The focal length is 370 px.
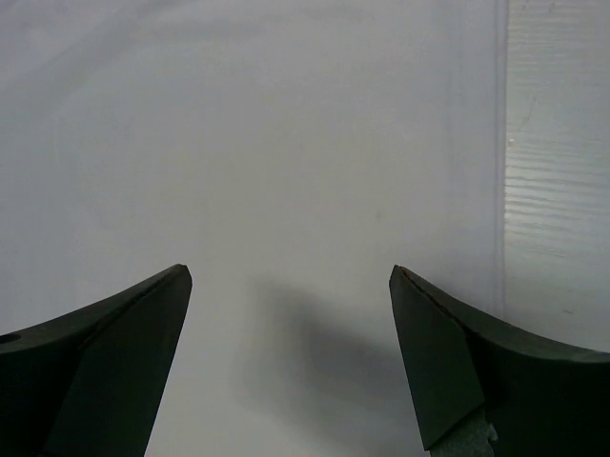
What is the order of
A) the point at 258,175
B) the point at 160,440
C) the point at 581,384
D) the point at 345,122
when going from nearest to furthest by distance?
the point at 581,384
the point at 345,122
the point at 258,175
the point at 160,440

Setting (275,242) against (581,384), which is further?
(275,242)

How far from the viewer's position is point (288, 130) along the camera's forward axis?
21.5 centimetres

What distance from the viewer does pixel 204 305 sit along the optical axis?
23.6cm

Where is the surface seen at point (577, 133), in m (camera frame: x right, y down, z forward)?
(0.118, -0.044, 0.160)

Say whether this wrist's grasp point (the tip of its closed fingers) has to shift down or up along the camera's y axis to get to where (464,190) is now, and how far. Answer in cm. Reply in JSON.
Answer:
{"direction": "up", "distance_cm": 3.7}

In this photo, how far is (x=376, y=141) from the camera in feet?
0.639

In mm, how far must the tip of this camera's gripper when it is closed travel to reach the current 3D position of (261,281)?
74

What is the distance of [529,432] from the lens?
63 mm

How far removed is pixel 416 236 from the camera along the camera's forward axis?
0.186 m

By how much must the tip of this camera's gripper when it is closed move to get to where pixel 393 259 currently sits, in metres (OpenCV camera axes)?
(0.051, -0.004, 0.041)

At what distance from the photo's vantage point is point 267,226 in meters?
0.219

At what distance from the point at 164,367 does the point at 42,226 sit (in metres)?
0.249

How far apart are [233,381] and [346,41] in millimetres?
207

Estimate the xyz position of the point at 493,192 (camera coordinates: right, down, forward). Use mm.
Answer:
(88, -19, 173)

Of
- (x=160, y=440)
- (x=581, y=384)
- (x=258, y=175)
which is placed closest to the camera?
(x=581, y=384)

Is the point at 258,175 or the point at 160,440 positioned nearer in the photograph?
the point at 258,175

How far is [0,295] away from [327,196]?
0.310 m

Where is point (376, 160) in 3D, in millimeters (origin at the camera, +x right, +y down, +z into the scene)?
(37, -39, 195)

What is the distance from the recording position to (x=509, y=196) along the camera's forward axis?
0.559ft

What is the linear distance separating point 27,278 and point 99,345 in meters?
0.290

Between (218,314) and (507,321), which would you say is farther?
(218,314)

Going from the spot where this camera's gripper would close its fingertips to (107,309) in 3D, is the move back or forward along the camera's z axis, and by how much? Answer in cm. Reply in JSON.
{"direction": "back", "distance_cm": 5.4}

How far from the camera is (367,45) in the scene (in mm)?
198

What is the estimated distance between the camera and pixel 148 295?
4.36 inches

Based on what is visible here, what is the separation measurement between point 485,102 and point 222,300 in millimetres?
180

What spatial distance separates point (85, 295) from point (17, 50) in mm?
223
